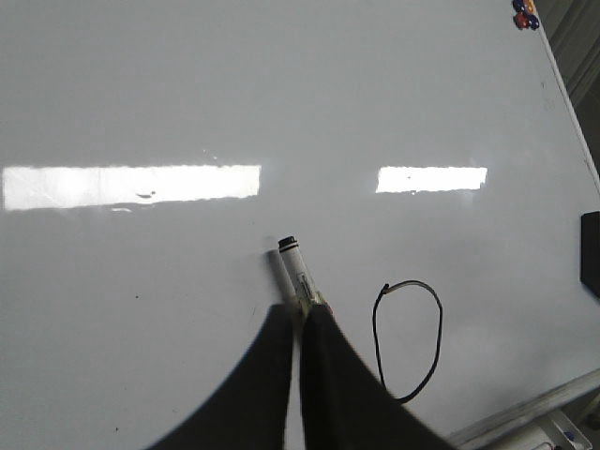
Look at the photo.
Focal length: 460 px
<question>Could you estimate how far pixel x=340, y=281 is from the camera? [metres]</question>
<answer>0.372m</answer>
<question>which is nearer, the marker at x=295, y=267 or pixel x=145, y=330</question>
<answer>pixel x=145, y=330</answer>
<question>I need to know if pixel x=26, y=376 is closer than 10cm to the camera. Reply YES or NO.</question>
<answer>NO</answer>
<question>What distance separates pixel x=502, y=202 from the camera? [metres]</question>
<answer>0.540m</answer>
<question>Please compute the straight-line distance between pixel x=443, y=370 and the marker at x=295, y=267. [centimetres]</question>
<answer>18.5cm</answer>
